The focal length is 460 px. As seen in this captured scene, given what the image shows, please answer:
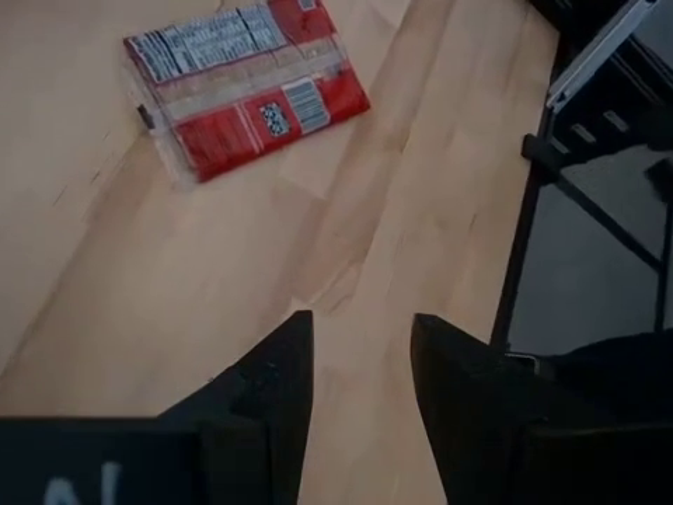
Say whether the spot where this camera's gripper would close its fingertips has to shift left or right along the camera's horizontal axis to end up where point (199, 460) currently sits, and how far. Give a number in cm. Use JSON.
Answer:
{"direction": "left", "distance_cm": 1.9}

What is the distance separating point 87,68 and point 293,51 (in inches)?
5.68

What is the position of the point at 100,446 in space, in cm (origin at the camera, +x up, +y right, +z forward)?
(-1.5, -1.8, 3.3)

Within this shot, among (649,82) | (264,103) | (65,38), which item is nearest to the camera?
(65,38)

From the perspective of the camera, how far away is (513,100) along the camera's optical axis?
0.49 metres

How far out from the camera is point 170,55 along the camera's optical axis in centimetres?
29.9

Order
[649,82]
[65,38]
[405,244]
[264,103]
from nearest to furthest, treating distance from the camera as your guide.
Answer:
[65,38]
[264,103]
[405,244]
[649,82]

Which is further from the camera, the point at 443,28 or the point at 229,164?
the point at 443,28

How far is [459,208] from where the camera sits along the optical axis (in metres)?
0.42

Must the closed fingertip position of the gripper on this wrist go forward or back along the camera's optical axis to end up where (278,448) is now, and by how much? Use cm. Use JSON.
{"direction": "back", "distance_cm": 4.7}

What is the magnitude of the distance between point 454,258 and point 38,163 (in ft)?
1.06

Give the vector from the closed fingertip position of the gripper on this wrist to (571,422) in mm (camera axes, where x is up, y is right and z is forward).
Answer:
(-2, 22, -51)

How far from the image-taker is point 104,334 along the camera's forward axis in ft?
0.85

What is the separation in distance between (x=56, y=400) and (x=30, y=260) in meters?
0.08

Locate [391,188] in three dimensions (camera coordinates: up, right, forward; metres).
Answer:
(0.054, 0.047, 0.386)

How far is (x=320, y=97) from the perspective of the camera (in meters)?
0.35

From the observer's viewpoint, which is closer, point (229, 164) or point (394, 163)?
point (229, 164)

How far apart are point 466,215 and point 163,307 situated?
281 millimetres

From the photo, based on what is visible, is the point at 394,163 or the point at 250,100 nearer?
the point at 250,100

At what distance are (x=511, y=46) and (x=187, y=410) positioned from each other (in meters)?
0.55

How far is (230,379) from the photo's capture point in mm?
70

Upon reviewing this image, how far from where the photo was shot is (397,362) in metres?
0.36

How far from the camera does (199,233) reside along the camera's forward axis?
0.30 meters

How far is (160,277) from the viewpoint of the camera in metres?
0.28

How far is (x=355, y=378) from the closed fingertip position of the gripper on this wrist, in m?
0.24

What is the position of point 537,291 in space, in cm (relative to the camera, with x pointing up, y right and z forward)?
(-4.1, 21.4, 48.6)

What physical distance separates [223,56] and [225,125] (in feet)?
0.17
